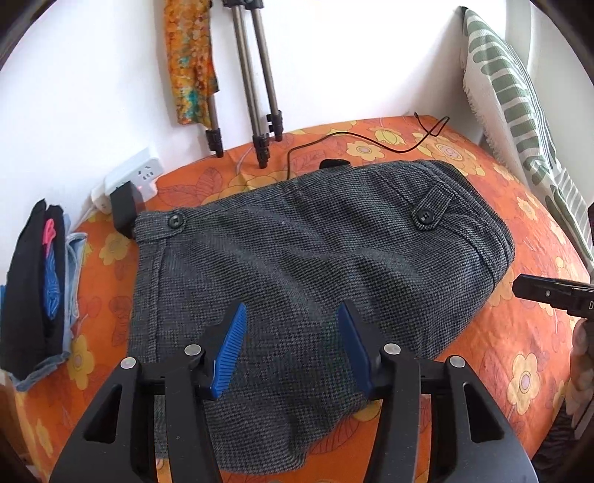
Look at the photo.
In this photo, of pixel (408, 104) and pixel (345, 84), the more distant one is pixel (408, 104).
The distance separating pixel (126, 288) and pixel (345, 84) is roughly 49.1 cm.
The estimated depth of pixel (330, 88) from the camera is 35.2 cm.
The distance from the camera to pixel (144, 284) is 18.6 cm.
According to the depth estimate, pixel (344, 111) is 40.6 cm from the camera.
